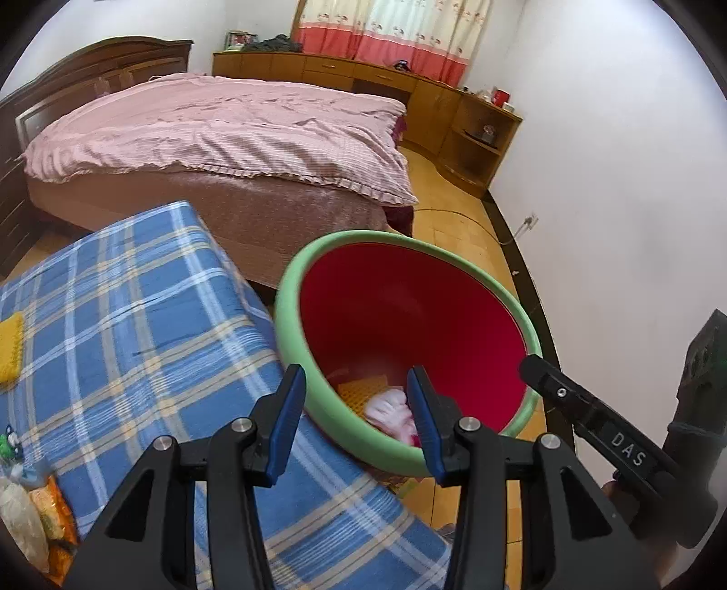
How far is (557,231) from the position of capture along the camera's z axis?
3.530 feet

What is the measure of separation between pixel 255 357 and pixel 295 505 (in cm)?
10.9

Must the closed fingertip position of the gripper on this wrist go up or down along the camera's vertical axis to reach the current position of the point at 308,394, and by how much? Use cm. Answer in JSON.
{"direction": "down", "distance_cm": 2.1}

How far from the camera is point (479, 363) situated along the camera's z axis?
302 mm

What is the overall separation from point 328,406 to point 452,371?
0.238m

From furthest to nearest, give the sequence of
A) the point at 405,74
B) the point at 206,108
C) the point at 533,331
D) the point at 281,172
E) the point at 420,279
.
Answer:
the point at 405,74
the point at 206,108
the point at 281,172
the point at 420,279
the point at 533,331

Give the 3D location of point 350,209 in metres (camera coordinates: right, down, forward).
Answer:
(-0.022, -0.207, 0.615)

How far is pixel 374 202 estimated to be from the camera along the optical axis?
0.619 m

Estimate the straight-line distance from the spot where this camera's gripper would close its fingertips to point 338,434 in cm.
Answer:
5.2

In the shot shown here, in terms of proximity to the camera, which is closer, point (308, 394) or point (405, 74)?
point (308, 394)

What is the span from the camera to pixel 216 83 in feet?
4.514

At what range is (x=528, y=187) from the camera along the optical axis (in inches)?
54.49

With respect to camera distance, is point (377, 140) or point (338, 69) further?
point (338, 69)

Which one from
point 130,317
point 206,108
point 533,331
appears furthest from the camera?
point 206,108

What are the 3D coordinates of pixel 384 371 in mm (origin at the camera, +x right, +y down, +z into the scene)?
(36, 106, 403)

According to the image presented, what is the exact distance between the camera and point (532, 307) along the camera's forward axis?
1.170 metres

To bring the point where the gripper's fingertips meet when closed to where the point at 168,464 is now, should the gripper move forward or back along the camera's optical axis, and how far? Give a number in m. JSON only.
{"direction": "back", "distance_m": 0.077}

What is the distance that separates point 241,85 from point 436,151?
1.839m

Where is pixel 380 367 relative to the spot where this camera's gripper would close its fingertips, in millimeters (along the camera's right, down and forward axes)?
(31, 64, 272)

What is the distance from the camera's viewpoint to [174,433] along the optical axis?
0.456 ft

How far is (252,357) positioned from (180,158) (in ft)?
2.264

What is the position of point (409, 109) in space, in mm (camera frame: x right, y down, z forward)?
(476, -1859, 2230)

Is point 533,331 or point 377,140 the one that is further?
point 377,140

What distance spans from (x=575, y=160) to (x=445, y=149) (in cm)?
139.3

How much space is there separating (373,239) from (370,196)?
351 millimetres

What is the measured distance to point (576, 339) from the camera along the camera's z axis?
833 millimetres

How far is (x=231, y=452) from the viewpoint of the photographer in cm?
6.3
